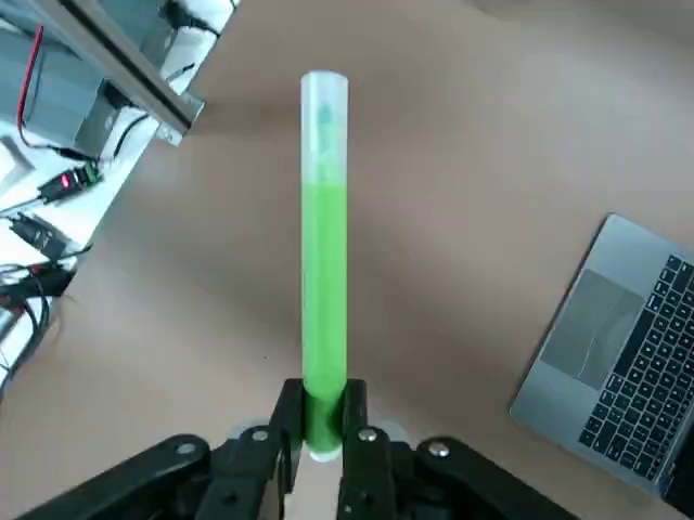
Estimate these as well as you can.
(1) Please compare pixel (x=311, y=329) and pixel (x=35, y=244) and say which is nearer to the camera.
Solution: Pixel (x=311, y=329).
(2) Depth to pixel (x=145, y=246), please. In inches, please.
Solution: 23.2 in.
(3) does pixel (x=461, y=353) sit further than 50 in away from the lens
(Y/N)
Solution: N.
(4) Let me know the depth of pixel (x=500, y=192). In inches, please.
Solution: 22.5 in.
(5) Give me the depth of pixel (x=148, y=55). In inches, please.
Solution: 23.1 in.
(6) Please tell me the depth of pixel (x=273, y=233) as seen from the camera. In inches, please.
Solution: 22.9 in.
